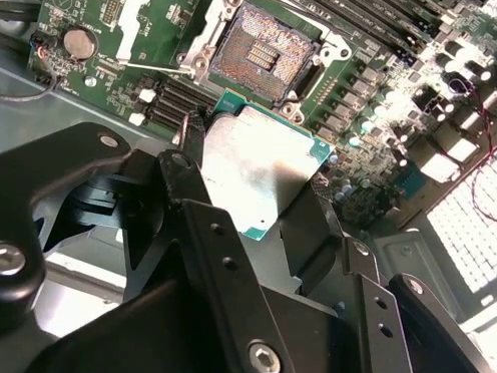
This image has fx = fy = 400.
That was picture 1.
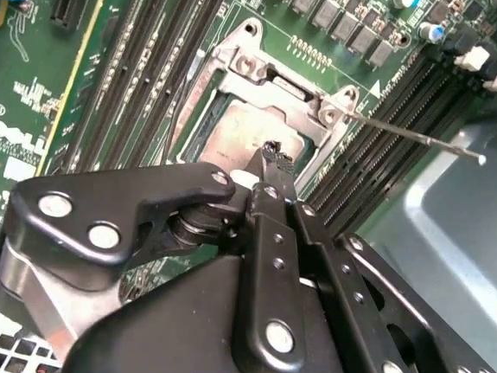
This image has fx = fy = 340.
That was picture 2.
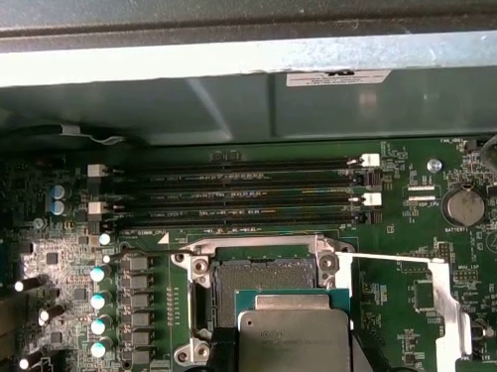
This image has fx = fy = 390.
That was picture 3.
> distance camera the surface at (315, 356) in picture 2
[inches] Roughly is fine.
3
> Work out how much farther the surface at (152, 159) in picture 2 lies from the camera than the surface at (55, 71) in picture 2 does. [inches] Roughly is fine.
1
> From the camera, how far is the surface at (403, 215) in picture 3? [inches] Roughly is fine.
9
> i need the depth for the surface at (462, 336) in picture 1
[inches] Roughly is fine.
4
